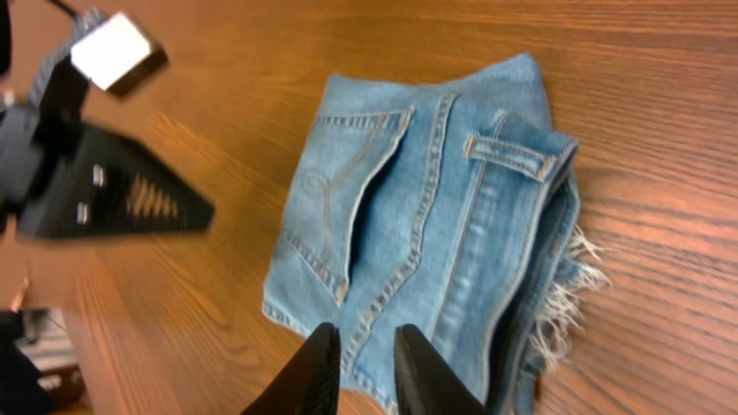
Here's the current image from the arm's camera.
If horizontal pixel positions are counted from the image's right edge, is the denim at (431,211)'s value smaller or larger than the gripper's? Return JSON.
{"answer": "smaller"}

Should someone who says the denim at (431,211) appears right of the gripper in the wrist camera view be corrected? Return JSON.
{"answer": "no"}

